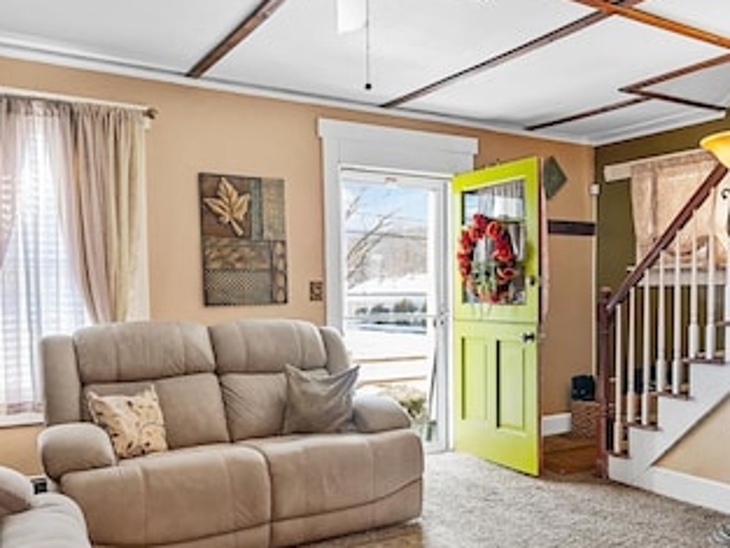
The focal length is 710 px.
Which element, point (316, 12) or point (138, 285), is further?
point (138, 285)

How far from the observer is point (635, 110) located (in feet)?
16.5

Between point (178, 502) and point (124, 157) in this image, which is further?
point (124, 157)

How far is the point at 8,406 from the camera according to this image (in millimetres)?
4038

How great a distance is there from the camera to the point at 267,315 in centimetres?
475

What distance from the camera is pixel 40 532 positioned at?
238 cm

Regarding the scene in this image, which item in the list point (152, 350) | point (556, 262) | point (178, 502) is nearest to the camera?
point (178, 502)

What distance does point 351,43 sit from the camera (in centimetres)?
377

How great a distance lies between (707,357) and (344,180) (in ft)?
8.98

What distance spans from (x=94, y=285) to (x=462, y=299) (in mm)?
2406

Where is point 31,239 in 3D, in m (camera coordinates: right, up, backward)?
(-1.77, 0.19, -4.11)

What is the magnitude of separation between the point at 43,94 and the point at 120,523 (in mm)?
2407

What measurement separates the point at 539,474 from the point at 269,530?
191 cm

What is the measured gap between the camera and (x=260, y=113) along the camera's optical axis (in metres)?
4.76

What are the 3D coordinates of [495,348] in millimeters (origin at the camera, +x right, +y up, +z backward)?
(916, -517, -4796)

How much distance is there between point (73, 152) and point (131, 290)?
0.82 metres

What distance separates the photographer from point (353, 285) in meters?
5.22

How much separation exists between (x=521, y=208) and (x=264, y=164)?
5.59ft

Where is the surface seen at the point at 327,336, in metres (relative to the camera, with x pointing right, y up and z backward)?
(-0.20, -0.37, -4.22)

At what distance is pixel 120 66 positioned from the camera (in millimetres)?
4329

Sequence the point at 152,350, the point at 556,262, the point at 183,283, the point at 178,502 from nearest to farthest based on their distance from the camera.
the point at 178,502, the point at 152,350, the point at 183,283, the point at 556,262

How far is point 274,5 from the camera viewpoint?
10.7ft

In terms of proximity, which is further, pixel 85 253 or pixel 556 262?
pixel 556 262
